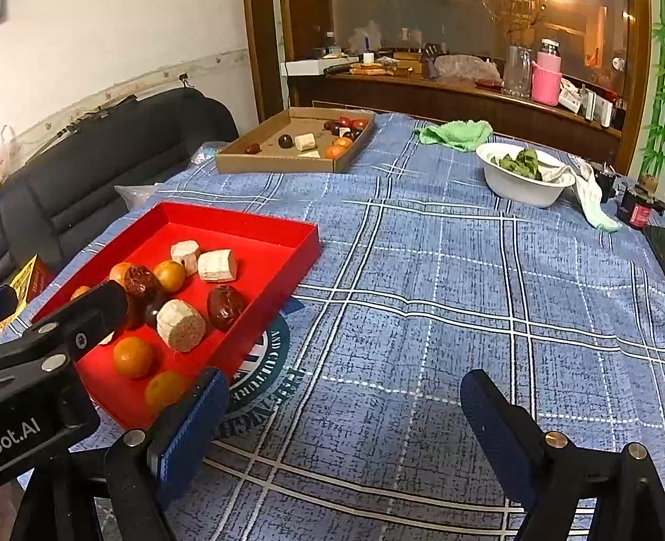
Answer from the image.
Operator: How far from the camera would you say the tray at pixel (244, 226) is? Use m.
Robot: 0.333 meters
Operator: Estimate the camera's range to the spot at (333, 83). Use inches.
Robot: 39.5 inches
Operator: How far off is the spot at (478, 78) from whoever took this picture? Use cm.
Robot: 84.0 centimeters
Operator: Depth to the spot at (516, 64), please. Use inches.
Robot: 24.8 inches
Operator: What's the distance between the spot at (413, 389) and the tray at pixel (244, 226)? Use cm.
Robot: 23.7 centimeters
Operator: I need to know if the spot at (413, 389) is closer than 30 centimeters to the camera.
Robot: Yes
